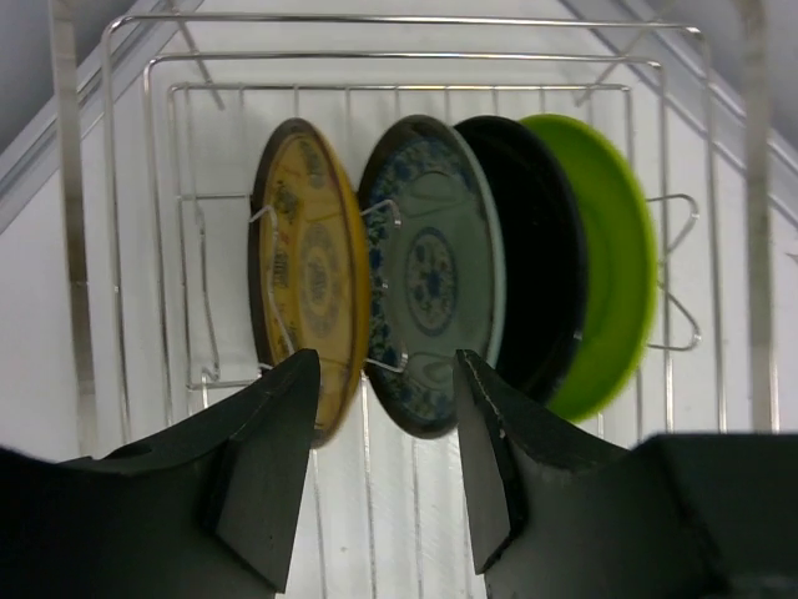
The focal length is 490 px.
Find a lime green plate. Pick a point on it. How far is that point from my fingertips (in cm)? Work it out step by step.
Where the fingertips would meet: pixel (383, 360), depth ~ 14.9 cm
Lime green plate: pixel (621, 246), depth ~ 18.7 cm
Forward = object depth - fingertip depth = 18.7 - 14.9 = 3.8 cm
Right of the fingertips ~ 9.0 cm
Down from the fingertips ~ -3.9 cm
Distance = sqrt(forward**2 + right**2 + down**2) = sqrt(3.8**2 + 9.0**2 + (-3.9)**2) = 10.5 cm
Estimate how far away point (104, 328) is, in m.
0.288
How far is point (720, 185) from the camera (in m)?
0.327
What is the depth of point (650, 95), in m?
0.321
